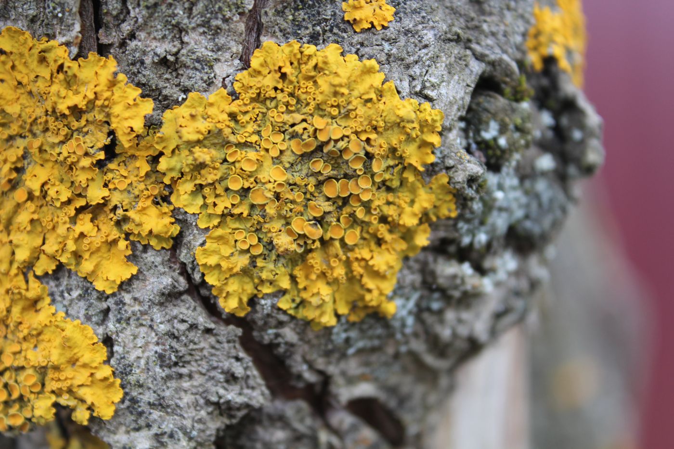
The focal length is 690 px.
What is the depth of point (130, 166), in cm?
10.8
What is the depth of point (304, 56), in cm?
10.6
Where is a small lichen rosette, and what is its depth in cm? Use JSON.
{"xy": [305, 183], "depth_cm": 10.7}
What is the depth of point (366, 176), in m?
0.107
